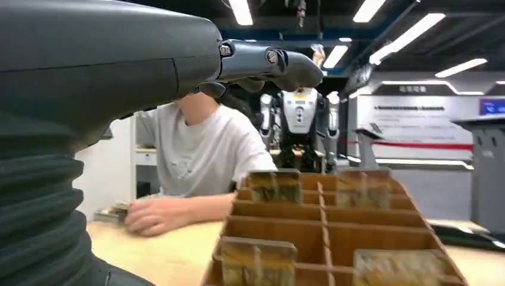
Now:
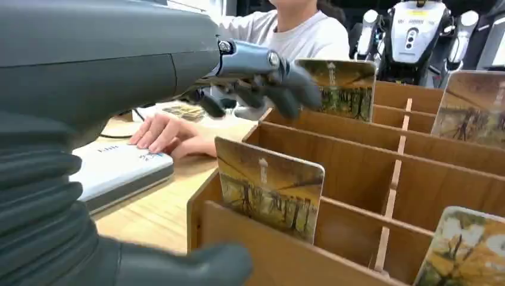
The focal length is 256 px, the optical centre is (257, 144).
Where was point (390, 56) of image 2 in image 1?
[288, 128]
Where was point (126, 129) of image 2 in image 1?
hidden
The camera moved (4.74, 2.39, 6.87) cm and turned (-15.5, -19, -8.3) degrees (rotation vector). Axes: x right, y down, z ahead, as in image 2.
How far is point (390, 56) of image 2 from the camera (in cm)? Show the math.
In image 1: (288, 128)
Lens distortion: small
Corrected for the turn = (288, 128) rotated by (15.5, 19, 8.3) degrees = (394, 62)
Disparity in y = 62 - 56 = 6 px, too small to triangulate
Depth by eye ≈ 150.5 cm
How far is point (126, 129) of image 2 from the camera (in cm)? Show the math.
In image 1: hidden, so can't triangulate
Depth by eye ≈ 45.3 cm
